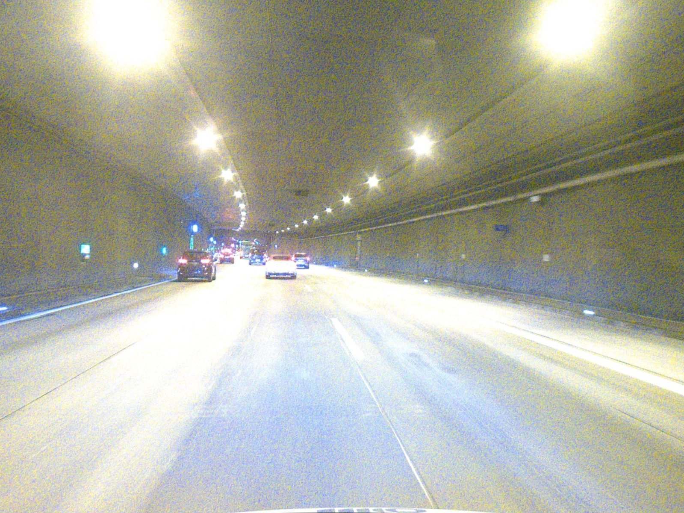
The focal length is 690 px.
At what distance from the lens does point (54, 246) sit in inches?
880

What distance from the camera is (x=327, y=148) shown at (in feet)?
80.0

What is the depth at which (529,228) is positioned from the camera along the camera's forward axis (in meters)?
24.7

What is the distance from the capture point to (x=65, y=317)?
51.1 feet

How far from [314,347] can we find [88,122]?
45.0ft

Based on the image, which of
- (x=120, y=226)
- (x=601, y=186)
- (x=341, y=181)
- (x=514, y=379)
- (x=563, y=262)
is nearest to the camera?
(x=514, y=379)

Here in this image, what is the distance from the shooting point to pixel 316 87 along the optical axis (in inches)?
613

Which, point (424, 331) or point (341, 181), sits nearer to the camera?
point (424, 331)

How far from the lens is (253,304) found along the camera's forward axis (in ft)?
65.3

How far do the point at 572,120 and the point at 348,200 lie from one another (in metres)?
30.2

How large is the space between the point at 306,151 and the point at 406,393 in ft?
62.1

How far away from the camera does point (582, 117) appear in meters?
17.2

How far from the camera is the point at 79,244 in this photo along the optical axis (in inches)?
991

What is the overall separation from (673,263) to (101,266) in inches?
859

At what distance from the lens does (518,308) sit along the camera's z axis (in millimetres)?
19567

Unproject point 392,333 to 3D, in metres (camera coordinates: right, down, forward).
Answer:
(0.97, 1.39, 13.20)

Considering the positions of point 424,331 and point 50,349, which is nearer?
point 50,349

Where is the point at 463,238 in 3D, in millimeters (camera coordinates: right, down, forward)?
(5814, -840, 33109)

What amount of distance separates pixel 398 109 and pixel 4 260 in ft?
36.5

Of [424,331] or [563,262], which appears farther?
[563,262]

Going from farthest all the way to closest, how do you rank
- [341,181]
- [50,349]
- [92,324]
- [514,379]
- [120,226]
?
[341,181], [120,226], [92,324], [50,349], [514,379]

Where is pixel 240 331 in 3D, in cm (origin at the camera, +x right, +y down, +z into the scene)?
(-194, 137, 1316)

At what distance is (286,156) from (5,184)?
438 inches
